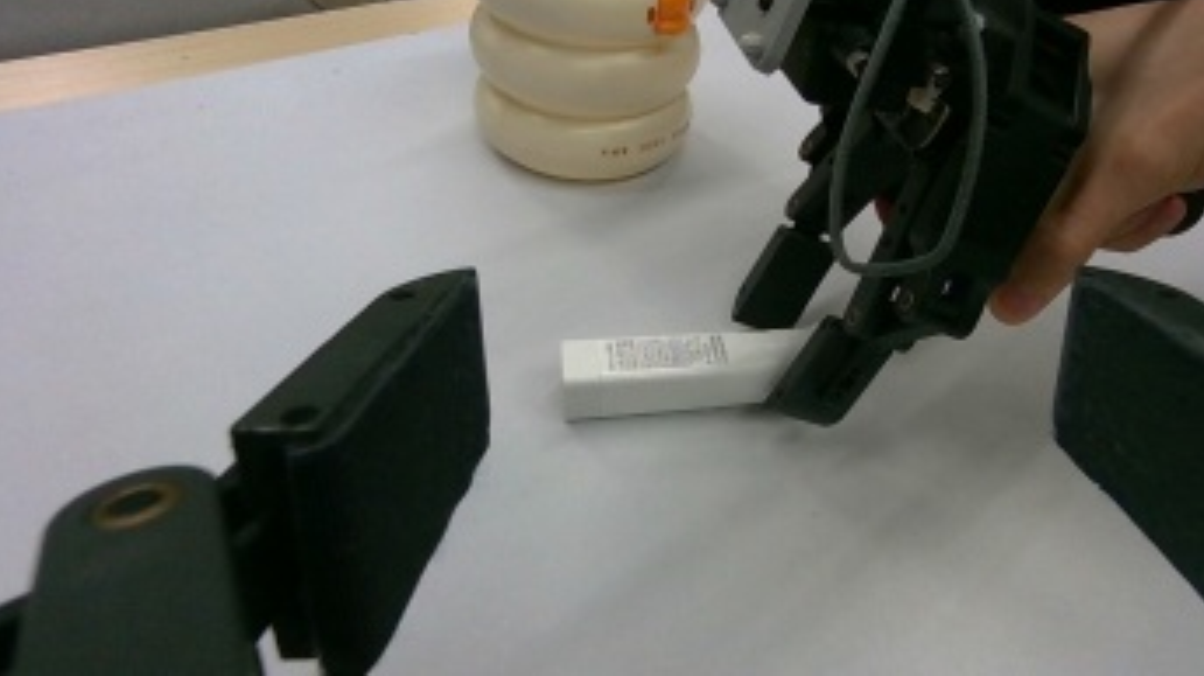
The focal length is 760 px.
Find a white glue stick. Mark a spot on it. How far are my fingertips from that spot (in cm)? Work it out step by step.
Where the fingertips would meet: pixel (782, 299), depth ≈ 11.2 cm
White glue stick: pixel (663, 369), depth ≈ 23.8 cm
Ahead = object depth − fingertip depth = 23.8 − 11.2 = 12.6 cm
Right of the fingertips ≈ -2.5 cm
Down from the fingertips ≈ 3.0 cm
Total distance = √(ahead² + right² + down²) = √(12.6² + (-2.5)² + 3.0²) = 13.2 cm
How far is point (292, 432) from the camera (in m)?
0.062
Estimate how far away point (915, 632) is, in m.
0.205
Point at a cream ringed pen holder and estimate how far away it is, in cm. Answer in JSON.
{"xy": [586, 47], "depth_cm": 30.2}
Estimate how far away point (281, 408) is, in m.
0.066
